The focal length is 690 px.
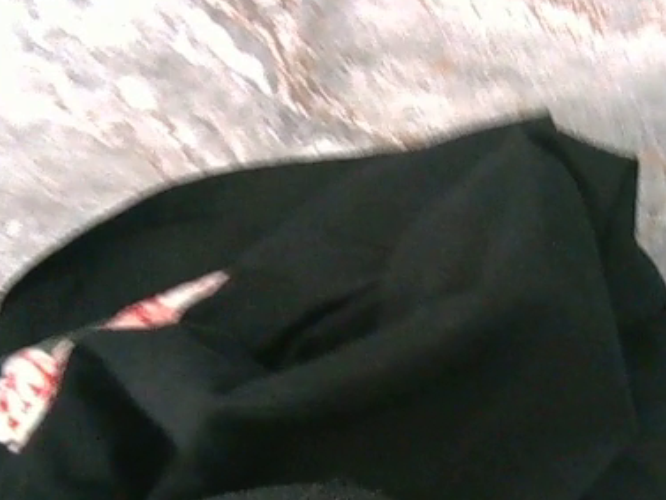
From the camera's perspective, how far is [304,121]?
34.4cm

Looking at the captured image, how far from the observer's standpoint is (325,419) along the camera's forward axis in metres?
0.174

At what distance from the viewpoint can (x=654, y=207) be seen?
240 millimetres

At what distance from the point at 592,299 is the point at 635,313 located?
0.028 metres

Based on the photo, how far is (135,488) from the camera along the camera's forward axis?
228 mm

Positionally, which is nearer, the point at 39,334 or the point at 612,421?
the point at 612,421

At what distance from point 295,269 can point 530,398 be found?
105 mm

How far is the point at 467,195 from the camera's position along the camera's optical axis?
19.2 cm

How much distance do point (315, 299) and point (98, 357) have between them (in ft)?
0.235

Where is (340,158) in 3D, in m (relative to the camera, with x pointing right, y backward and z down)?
(0.004, -0.321, -0.042)

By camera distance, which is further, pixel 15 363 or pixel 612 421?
pixel 15 363

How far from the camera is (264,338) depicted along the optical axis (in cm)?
24.5

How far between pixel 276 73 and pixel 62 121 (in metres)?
0.162

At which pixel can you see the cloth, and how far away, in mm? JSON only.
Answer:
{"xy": [430, 310], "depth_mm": 175}

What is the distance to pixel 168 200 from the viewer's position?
360 millimetres

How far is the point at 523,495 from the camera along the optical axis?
173 mm

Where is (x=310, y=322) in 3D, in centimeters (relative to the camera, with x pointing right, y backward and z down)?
(-0.7, -23.4, 2.5)

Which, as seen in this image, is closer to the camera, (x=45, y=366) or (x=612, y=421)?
(x=612, y=421)
